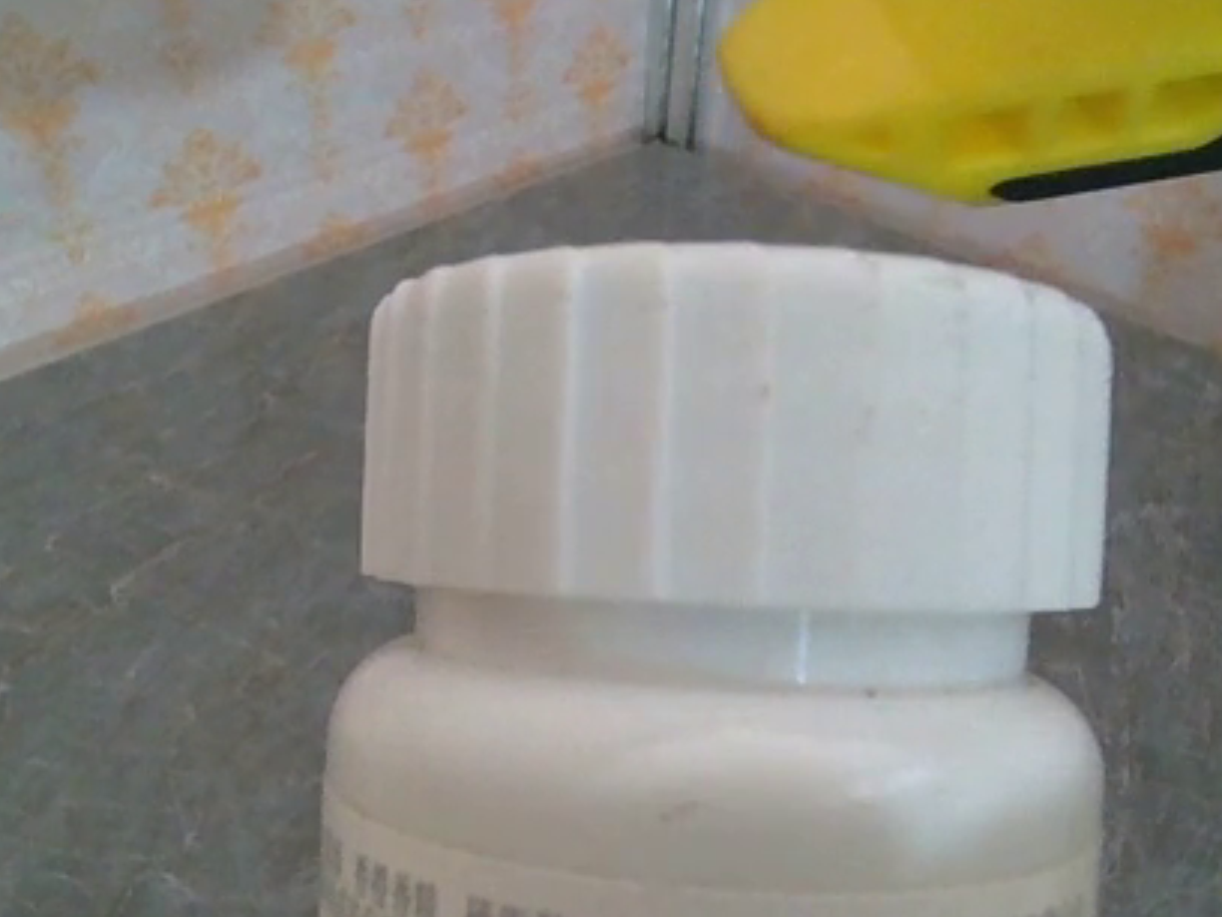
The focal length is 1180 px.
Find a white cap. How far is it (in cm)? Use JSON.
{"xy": [783, 427], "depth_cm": 5.2}
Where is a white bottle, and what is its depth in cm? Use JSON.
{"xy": [711, 813], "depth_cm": 5.1}
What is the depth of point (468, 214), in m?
0.661
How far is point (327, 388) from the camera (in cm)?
50.8
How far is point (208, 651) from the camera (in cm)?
38.1
